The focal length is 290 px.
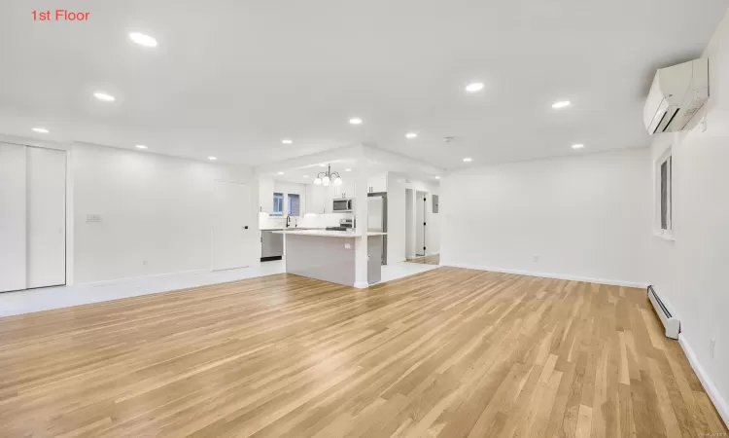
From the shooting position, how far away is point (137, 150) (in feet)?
18.3

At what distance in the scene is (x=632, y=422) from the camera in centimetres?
173

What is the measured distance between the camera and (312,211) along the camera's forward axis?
9688 millimetres

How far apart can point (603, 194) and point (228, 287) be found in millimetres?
7082

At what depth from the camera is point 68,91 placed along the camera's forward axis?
2.99 m

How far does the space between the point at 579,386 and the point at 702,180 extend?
182 centimetres

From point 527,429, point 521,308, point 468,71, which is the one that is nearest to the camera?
point 527,429

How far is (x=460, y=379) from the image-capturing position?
2191 mm

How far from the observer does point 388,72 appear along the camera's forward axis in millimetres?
2578

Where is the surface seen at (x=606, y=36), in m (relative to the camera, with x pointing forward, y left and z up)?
(2.05, -1.70, 1.28)

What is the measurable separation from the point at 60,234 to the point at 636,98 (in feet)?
28.1

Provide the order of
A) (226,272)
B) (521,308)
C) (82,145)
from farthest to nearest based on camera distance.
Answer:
1. (226,272)
2. (82,145)
3. (521,308)

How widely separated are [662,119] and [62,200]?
27.0 feet

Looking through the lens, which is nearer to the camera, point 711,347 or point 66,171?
point 711,347

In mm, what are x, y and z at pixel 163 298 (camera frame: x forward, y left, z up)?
(4379, 3023, -1193)

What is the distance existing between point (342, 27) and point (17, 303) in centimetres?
573

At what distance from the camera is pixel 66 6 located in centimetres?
176

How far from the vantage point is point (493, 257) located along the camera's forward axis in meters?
6.77

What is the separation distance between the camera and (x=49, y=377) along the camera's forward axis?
221 cm

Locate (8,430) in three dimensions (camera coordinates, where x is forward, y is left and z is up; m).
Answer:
(1.65, 2.02, -1.20)

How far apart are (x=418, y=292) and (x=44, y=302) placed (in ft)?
17.9

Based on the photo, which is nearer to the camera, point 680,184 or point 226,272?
point 680,184
